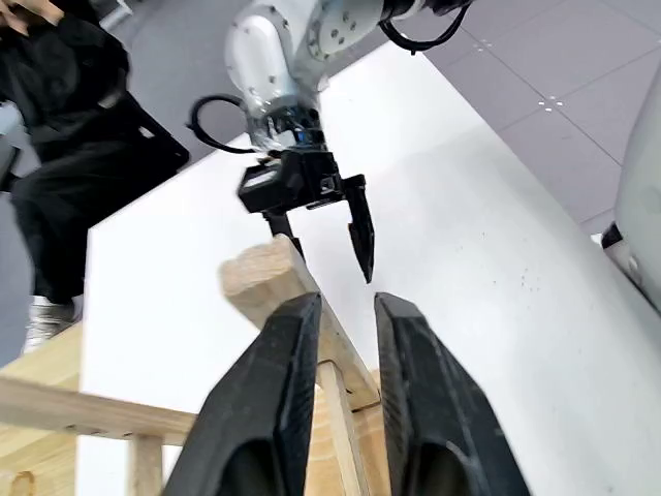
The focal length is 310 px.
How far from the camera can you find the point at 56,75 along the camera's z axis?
3.043 ft

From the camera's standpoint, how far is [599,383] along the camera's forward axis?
0.869ft

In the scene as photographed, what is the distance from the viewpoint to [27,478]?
448 mm

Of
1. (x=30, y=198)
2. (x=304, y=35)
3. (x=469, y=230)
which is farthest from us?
(x=30, y=198)

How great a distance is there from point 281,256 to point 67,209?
1.012m

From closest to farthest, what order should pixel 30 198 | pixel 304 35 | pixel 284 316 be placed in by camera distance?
pixel 284 316 → pixel 304 35 → pixel 30 198

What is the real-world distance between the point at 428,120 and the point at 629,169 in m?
0.267

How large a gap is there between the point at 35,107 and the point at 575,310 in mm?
1436

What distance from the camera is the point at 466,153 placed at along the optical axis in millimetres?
397

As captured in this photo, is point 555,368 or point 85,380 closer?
point 555,368

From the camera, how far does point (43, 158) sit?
952 mm

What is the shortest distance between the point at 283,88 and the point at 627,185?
27.6 centimetres

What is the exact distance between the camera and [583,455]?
9.84 inches

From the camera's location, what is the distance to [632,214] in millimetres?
232

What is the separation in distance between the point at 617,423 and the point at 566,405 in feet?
0.119

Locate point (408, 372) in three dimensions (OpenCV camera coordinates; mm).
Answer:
(14, 20, 63)

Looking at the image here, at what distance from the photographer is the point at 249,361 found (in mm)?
64

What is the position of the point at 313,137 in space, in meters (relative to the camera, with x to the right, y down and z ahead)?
(-0.022, -0.112, 0.264)

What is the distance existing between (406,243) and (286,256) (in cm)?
26.0

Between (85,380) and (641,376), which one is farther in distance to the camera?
(85,380)

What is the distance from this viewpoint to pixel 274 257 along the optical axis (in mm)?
141

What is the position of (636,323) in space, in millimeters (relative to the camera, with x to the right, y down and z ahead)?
(261, 47, 272)

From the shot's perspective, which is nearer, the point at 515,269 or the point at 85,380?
the point at 515,269
